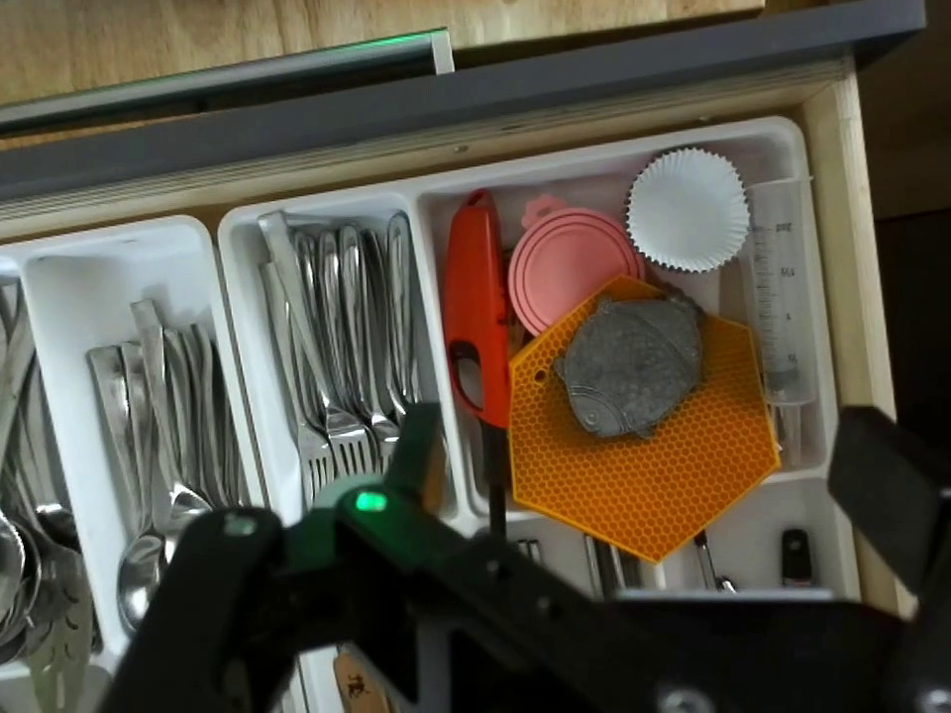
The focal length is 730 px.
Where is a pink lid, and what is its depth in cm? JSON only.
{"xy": [568, 261], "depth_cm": 47.6}
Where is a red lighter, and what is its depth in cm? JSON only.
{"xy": [475, 298], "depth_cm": 46.2}
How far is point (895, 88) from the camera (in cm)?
112.6
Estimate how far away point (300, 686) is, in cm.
49.1
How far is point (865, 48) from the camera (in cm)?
38.9
